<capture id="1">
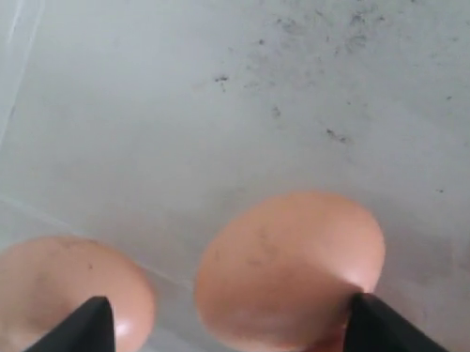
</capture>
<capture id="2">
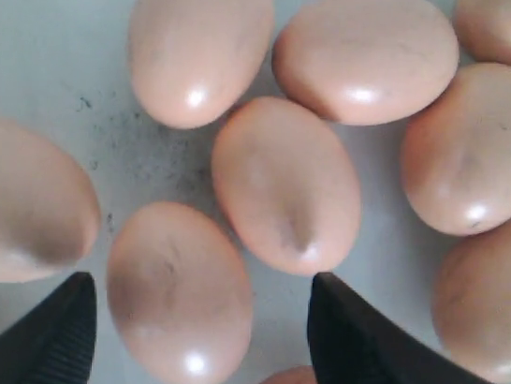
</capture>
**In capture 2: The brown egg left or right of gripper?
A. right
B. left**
A.

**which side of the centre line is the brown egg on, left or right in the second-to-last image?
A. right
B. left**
B.

